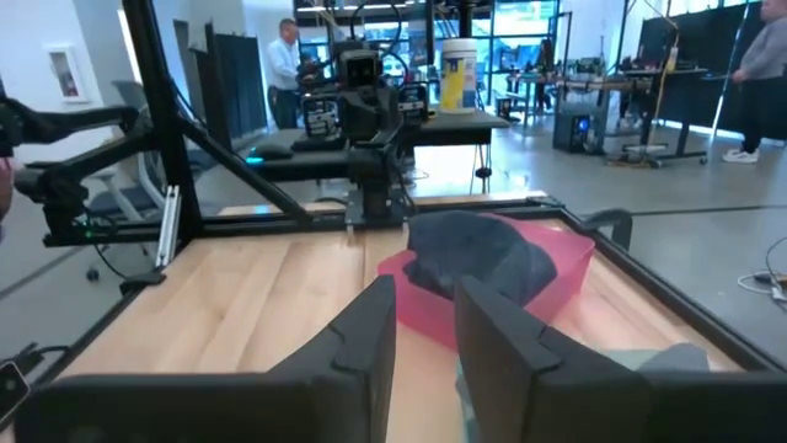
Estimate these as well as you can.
The remaining forward travel before the fingers are even with the blue hat located at (480,252) is 14 in.
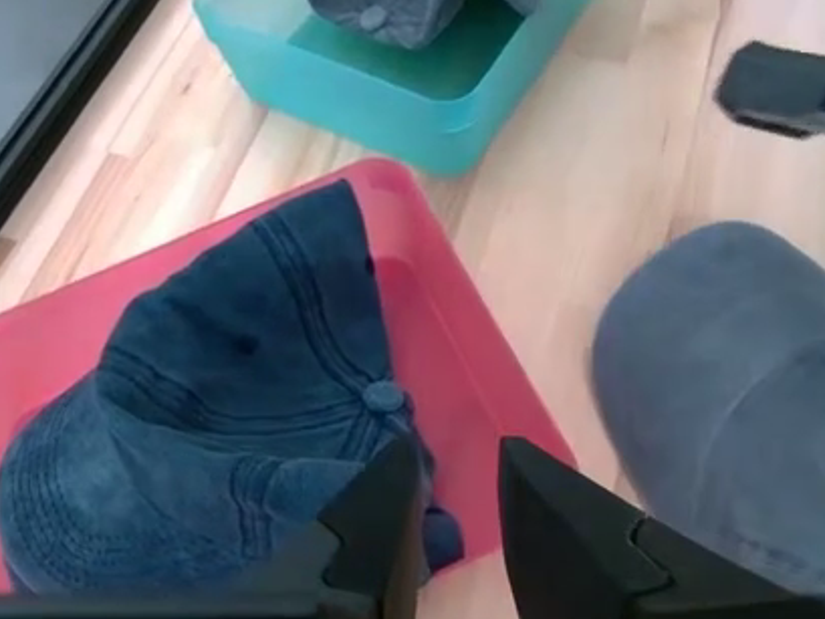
The remaining forward travel before the fingers are even with the blue denim hat located at (237,392) is 6 in.
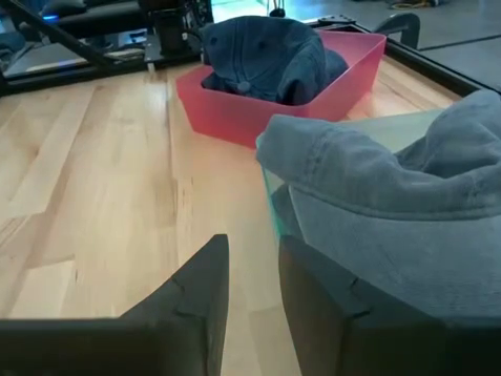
The remaining forward travel before the fingers are even with the grey hat located at (405,200) is 3 in.
